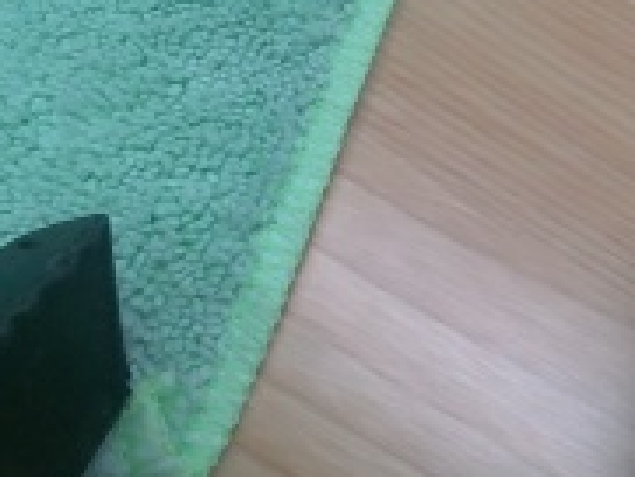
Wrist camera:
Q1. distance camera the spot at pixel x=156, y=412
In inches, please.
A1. 3.9 inches

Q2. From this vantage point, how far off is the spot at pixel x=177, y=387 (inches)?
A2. 4.0 inches

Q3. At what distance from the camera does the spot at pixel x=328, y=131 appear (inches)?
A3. 4.5 inches

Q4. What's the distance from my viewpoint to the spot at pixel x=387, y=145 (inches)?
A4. 4.5 inches

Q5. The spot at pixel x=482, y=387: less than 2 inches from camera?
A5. no

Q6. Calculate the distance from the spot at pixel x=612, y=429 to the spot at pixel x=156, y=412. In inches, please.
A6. 2.3 inches

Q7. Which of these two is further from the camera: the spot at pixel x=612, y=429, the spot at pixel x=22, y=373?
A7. the spot at pixel x=612, y=429

